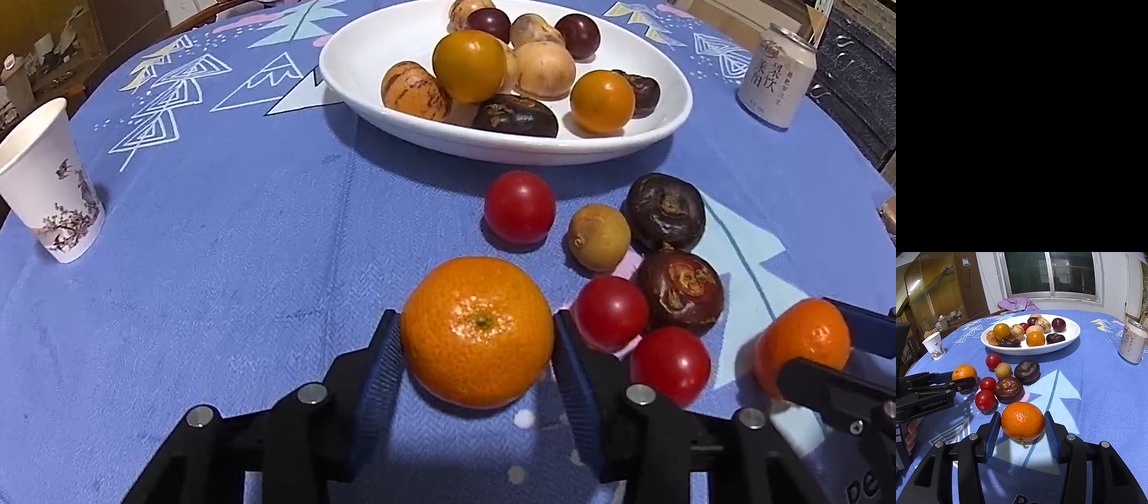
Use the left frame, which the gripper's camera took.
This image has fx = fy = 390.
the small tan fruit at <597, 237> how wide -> About 2.7 centimeters
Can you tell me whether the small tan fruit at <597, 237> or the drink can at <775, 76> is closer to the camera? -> The small tan fruit
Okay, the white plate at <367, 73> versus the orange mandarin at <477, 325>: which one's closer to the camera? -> The orange mandarin
